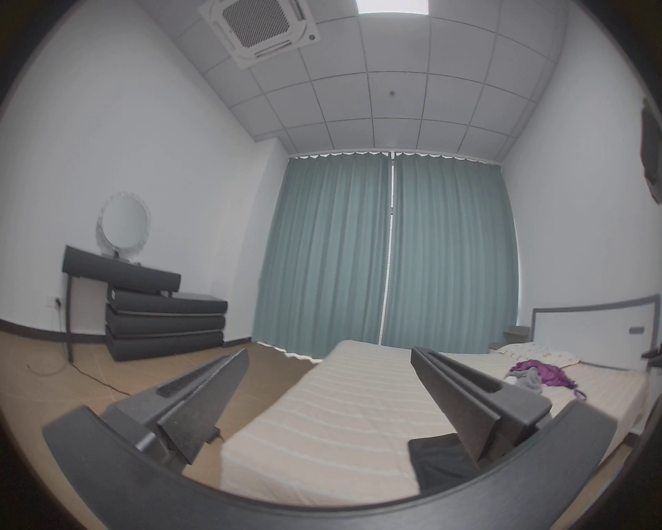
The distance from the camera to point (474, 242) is 1747 millimetres.
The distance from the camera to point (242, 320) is 2053 millimetres.
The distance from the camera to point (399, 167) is 2163 millimetres.
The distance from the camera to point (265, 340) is 2180 millimetres.
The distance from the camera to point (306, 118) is 1878 millimetres.
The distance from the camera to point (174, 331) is 1240 millimetres.
